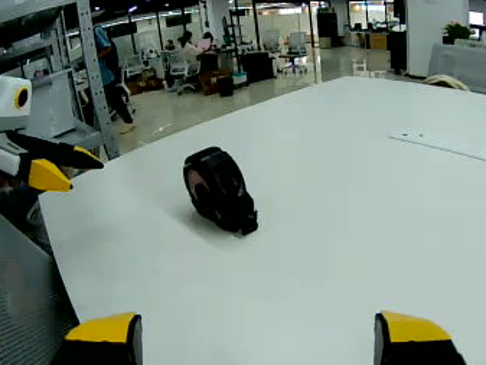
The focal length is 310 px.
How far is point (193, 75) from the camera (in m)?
4.88
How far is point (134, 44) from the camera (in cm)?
507.9
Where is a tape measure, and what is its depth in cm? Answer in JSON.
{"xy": [215, 183], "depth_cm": 33.2}
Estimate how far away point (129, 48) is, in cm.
508.1
